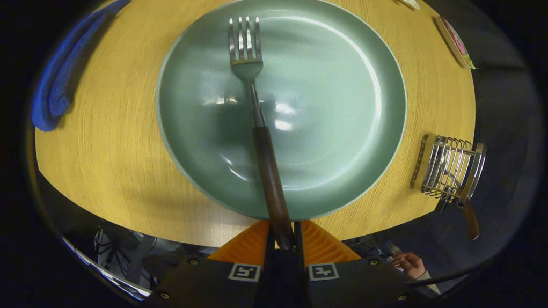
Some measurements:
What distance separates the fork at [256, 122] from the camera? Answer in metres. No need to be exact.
It's 0.12 metres away.
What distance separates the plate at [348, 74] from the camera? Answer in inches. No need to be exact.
Around 5 inches.
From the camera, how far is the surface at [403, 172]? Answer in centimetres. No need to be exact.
Its depth is about 19 centimetres.
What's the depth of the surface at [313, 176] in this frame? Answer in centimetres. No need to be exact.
I'd estimate 15 centimetres.
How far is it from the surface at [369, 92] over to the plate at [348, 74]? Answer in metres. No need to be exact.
Best guess: 0.03 metres.
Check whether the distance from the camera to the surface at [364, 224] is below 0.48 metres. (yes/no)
Yes
